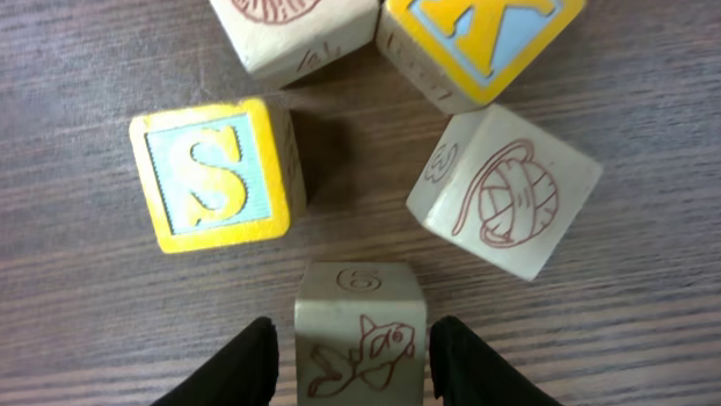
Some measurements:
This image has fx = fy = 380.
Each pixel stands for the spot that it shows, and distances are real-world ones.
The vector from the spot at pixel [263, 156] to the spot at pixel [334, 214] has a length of 4 cm.
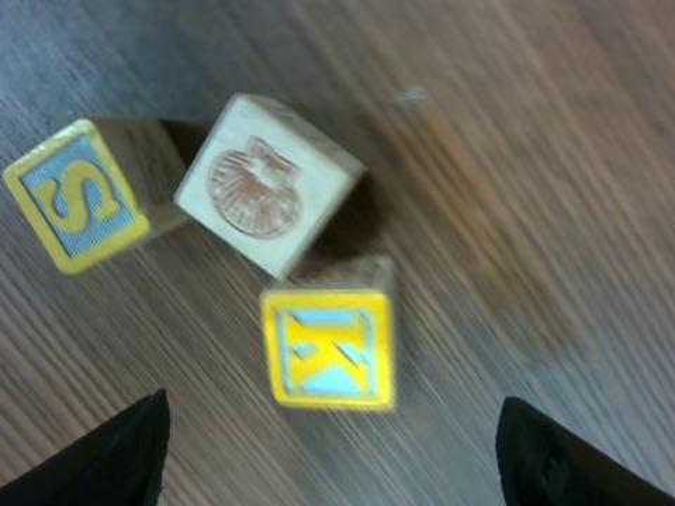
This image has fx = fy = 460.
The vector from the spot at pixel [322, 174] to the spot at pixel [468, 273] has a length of 5 cm.
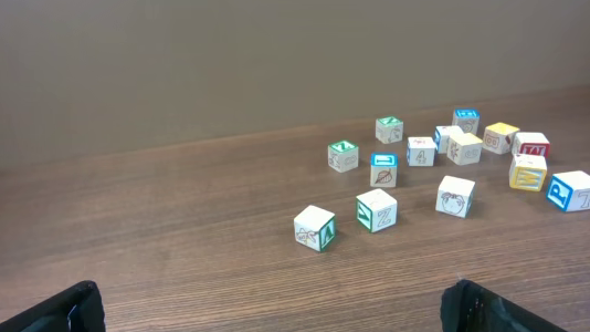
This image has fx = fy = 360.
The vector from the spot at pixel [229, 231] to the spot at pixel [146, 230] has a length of 10 cm.
